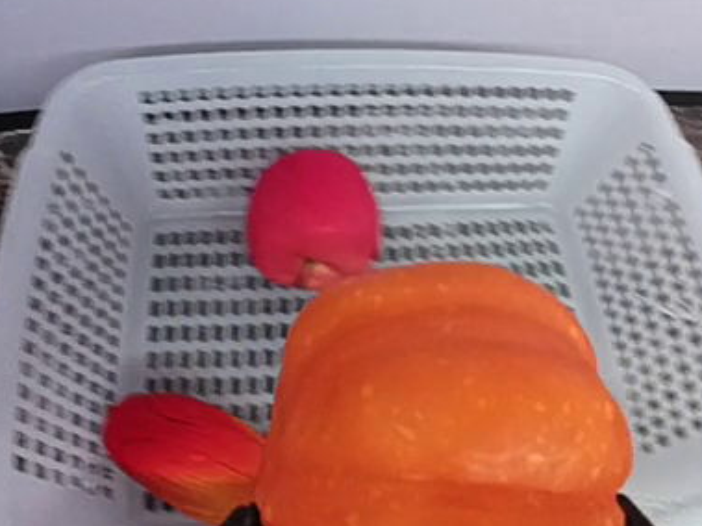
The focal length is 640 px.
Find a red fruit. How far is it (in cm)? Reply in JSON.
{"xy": [312, 212], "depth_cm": 31.4}
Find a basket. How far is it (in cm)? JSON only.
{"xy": [547, 167], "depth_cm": 40.2}
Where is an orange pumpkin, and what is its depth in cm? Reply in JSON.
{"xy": [447, 449], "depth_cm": 7.1}
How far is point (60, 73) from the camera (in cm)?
41.2
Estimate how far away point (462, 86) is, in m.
0.35
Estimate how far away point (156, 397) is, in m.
0.27
